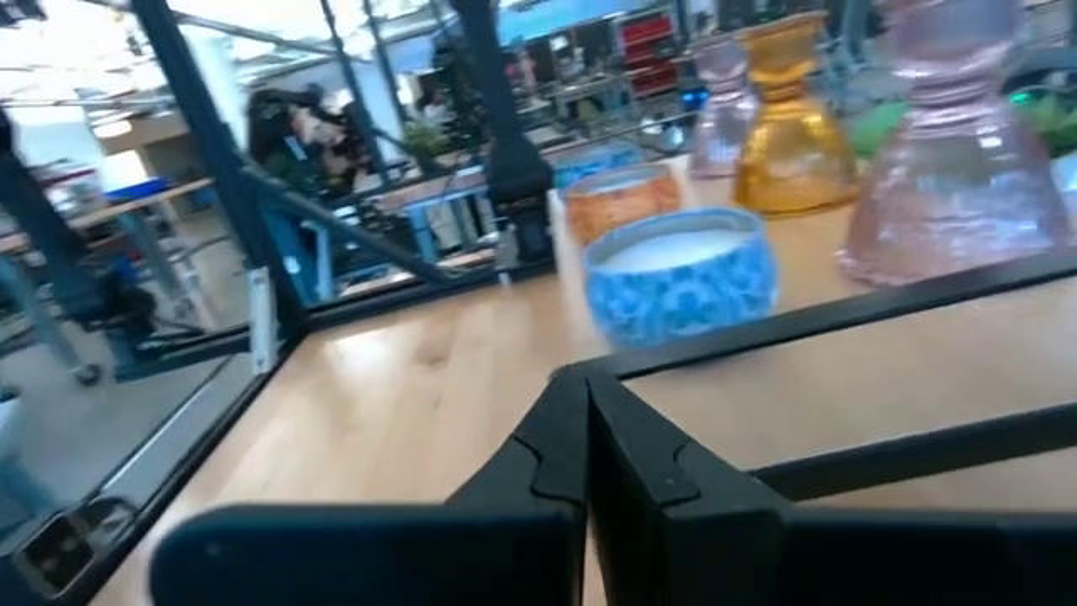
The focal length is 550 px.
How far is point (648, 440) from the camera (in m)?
0.07
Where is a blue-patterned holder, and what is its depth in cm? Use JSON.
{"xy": [660, 305], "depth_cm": 15.7}
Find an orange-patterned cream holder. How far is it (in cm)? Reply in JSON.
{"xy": [633, 192], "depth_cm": 26.9}
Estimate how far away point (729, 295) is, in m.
0.15
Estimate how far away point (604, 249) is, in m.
0.19
